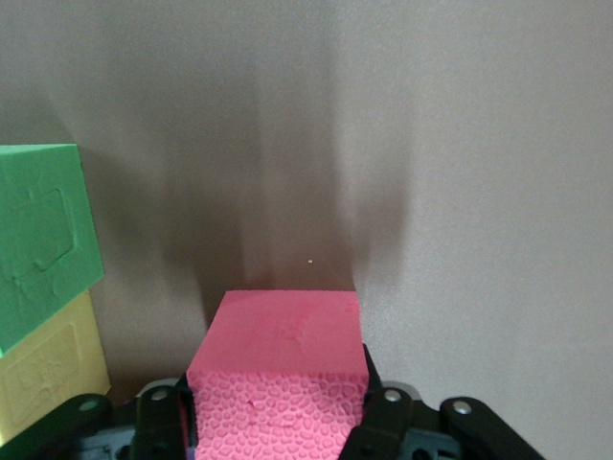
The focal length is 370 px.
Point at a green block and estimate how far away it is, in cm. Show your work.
Position in the image: (50, 253)
Opposite edges: (51, 145), (51, 315)
Apparent size = 315 - 145 = 170 px
Real size ≈ 6.3 cm
Depth = focal length * real size / apparent size = 370 * 6.3 / 170 = 13.7 cm
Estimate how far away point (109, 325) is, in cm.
17.8
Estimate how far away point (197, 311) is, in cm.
17.5
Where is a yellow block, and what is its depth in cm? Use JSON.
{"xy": [56, 364], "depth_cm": 15.0}
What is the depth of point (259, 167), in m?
0.154
